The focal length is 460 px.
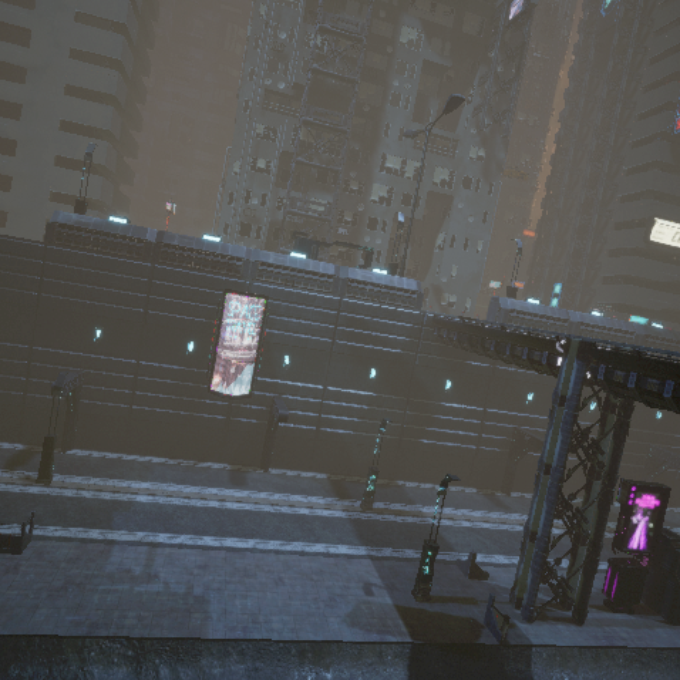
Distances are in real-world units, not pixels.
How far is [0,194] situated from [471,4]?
153 ft

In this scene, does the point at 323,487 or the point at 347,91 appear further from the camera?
the point at 347,91

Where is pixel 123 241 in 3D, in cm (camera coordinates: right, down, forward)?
(-1312, -601, 2650)

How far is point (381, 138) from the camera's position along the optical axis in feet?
143

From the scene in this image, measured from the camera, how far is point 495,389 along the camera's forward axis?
111 ft

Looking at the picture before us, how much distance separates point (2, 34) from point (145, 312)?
29361mm

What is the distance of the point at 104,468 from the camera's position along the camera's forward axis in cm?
2554

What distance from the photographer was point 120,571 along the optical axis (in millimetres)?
17594

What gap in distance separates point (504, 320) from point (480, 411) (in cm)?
679

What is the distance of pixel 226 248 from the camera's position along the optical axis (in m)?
28.4

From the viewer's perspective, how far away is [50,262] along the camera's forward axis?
83.3ft

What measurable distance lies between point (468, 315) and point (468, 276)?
3.99 metres

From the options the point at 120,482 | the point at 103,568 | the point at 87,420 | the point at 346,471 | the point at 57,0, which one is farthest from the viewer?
the point at 57,0

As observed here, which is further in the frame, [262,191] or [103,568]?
[262,191]

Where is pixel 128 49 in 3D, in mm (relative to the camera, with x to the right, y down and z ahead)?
(-18949, -26122, 38646)

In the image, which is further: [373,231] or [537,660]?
[373,231]

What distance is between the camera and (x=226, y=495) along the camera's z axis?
25.4 meters

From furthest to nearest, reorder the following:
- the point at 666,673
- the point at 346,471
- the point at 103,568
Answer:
the point at 346,471 → the point at 666,673 → the point at 103,568

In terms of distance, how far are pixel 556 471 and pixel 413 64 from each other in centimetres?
3993

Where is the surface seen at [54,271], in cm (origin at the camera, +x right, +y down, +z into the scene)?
(-1667, -406, 2546)

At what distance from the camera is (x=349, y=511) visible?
26.7m

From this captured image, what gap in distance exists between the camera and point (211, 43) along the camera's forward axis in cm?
6756

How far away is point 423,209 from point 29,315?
115 feet
